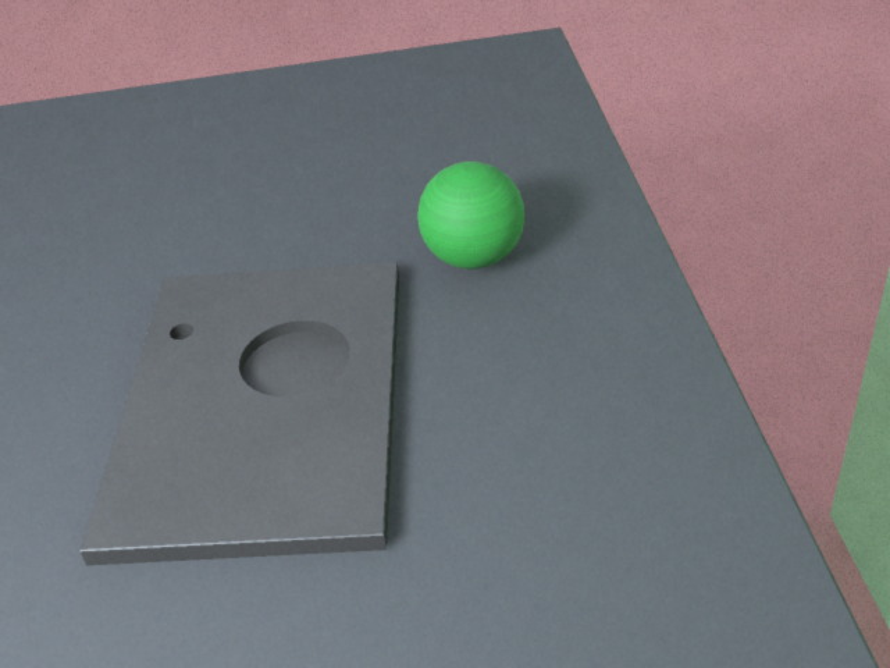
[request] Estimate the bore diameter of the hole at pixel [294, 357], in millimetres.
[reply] 52
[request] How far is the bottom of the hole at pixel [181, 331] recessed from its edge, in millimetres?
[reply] 7
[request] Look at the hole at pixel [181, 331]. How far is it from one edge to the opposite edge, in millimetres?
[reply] 12
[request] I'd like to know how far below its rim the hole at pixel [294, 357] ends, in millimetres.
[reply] 7
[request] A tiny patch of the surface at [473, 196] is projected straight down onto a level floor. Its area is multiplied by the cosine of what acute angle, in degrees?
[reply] 36
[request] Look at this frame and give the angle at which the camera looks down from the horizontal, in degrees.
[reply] 41
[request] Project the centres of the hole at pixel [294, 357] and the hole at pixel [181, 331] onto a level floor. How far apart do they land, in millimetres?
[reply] 62
